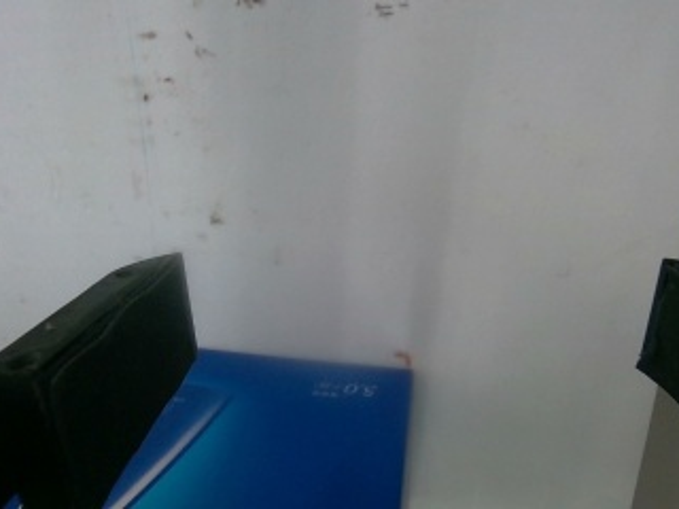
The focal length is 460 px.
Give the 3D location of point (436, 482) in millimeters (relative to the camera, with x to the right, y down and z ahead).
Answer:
(62, 146, 289)

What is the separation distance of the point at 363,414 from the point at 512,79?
18.1 centimetres

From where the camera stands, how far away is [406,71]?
228mm

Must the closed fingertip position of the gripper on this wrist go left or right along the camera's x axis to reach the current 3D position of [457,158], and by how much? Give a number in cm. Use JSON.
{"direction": "right", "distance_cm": 4.3}

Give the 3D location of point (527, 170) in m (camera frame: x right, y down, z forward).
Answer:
(0.097, -0.043, 0.229)

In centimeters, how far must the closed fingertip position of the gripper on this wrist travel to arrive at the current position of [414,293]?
15.0

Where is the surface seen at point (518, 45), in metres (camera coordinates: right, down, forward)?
(0.087, -0.101, 0.215)

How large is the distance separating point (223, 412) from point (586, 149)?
0.727 ft

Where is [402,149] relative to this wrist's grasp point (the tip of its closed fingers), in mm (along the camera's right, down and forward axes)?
(15, -61, 127)

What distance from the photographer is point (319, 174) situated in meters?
0.251

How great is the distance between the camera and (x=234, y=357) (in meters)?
0.283

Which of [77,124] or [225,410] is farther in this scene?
[77,124]

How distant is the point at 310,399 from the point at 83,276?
0.169 meters

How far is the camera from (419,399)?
0.903 feet

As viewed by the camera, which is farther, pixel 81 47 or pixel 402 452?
pixel 81 47

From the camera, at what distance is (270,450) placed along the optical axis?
202 millimetres

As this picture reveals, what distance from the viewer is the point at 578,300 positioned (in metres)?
0.242

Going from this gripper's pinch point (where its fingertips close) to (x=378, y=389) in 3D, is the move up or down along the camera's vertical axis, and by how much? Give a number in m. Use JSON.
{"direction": "down", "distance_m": 0.067}

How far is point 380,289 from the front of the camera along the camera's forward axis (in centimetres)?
26.1

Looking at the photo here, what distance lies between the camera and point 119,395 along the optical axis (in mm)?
73

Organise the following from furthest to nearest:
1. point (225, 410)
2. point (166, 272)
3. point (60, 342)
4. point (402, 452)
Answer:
point (225, 410)
point (402, 452)
point (166, 272)
point (60, 342)

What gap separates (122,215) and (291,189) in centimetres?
10.6

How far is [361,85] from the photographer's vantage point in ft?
0.769

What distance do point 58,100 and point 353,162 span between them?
6.77 inches

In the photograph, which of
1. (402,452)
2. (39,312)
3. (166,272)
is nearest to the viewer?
(166,272)

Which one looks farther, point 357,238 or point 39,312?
point 39,312

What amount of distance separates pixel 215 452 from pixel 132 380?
5.55 inches
